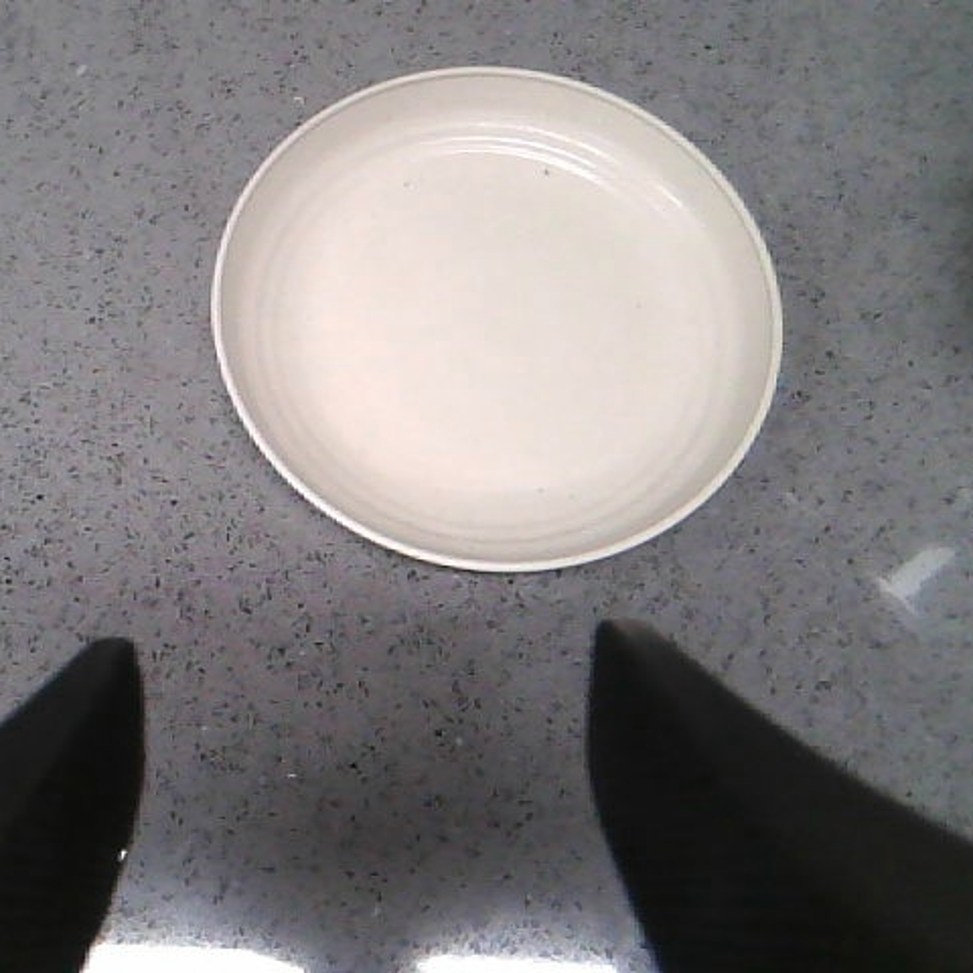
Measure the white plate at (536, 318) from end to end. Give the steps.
Real span ~ 19.3 cm
Edge pixels: (213, 318), (779, 318)
Span in pixels = 779 - 213 = 566 px
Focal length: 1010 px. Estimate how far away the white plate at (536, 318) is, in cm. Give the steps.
Distance from the camera = focal length * real span / span in pixels = 1010 * 19.3 / 566 = 34.4 cm
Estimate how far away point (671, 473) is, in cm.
33.6
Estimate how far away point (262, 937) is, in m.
0.30
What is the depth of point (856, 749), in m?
0.32
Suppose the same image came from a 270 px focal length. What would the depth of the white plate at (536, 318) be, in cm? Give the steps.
Distance from the camera = focal length * real span / span in pixels = 270 * 19.3 / 566 = 9.2 cm
